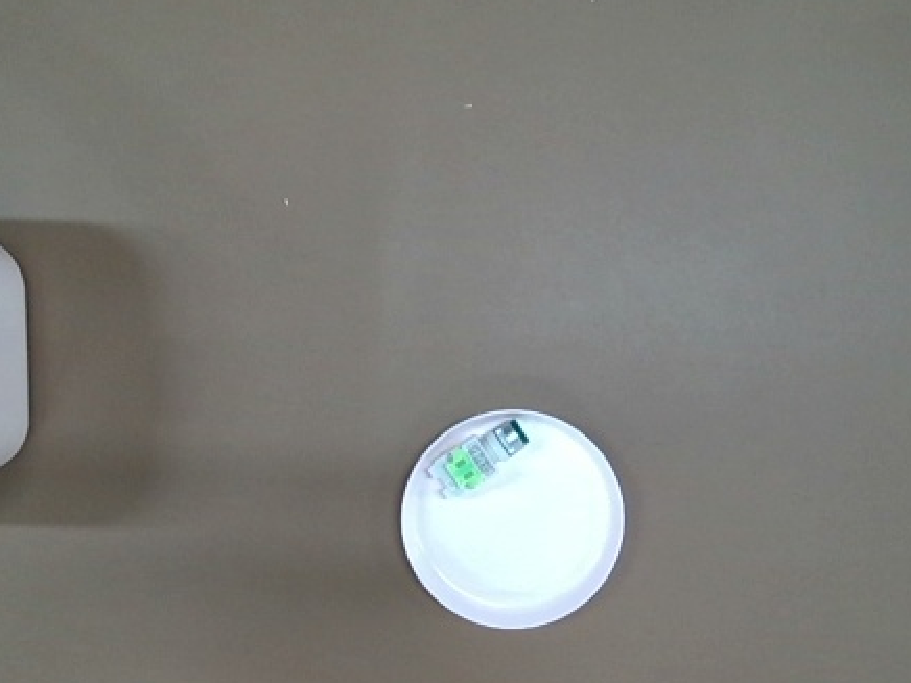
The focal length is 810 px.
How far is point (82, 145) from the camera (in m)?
0.662
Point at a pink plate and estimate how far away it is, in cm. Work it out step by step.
Pixel: (517, 550)
Edge pixels: (434, 441), (590, 597)
Apparent size = √((590 - 434)² + (597 - 441)²) = 221 px
Physical size ≈ 18.5 cm
Distance from the camera = focal length · physical size / apparent size = 810 · 18.5 / 221 = 67.8 cm
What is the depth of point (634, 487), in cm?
68.0
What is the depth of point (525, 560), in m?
0.685
